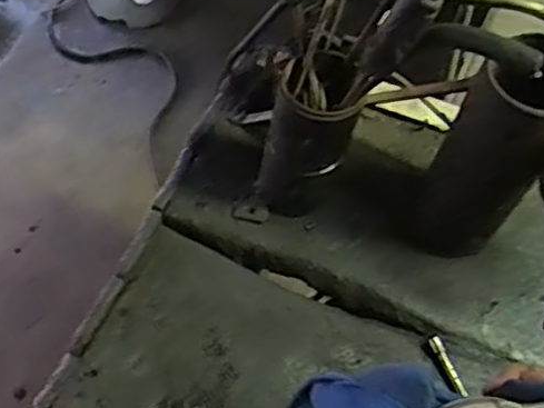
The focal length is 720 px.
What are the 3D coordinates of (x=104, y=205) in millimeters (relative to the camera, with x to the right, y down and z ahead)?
(-458, 2, 1913)

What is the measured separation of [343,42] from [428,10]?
0.24 m

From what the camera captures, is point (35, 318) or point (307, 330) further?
point (35, 318)

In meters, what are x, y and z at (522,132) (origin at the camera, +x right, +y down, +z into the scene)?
(0.209, -0.059, 0.658)

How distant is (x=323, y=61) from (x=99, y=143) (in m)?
1.40

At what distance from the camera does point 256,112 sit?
877 mm

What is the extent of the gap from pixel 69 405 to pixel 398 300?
0.36m

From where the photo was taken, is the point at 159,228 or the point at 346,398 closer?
the point at 346,398

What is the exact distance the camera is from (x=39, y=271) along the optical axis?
1797 mm

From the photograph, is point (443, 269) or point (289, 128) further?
point (443, 269)

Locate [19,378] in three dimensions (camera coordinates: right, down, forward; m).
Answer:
(-0.565, 0.392, 1.524)

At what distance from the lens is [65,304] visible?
69.06 inches

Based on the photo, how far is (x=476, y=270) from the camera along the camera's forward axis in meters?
0.81

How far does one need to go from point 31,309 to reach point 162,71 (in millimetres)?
849

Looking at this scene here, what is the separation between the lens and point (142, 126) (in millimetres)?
2048

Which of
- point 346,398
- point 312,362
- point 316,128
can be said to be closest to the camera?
point 346,398

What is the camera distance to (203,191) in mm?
825

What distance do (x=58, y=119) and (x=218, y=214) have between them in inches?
54.49

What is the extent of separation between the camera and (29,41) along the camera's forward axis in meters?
2.34

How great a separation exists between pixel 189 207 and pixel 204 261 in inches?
2.79

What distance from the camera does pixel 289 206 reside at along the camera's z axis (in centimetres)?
81.3

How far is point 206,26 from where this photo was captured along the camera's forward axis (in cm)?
230.6

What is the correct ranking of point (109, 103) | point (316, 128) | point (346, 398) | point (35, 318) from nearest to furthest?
point (346, 398) < point (316, 128) < point (35, 318) < point (109, 103)
